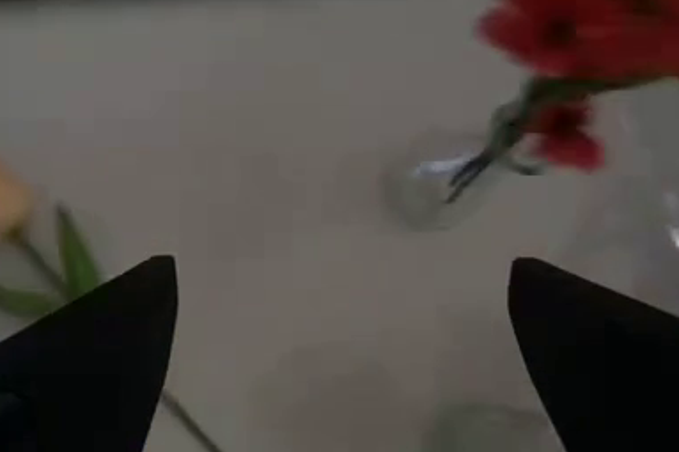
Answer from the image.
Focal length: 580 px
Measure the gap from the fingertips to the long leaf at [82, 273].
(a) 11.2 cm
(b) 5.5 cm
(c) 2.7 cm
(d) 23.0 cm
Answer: d
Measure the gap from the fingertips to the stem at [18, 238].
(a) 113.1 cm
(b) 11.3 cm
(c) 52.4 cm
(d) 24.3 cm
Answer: d
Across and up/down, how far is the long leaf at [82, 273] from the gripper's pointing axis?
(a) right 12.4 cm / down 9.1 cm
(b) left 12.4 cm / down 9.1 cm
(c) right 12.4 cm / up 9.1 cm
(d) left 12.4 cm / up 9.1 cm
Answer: b
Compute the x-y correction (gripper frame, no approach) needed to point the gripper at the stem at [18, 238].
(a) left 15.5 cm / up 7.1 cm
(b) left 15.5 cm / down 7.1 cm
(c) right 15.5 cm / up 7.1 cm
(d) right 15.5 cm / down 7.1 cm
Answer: b
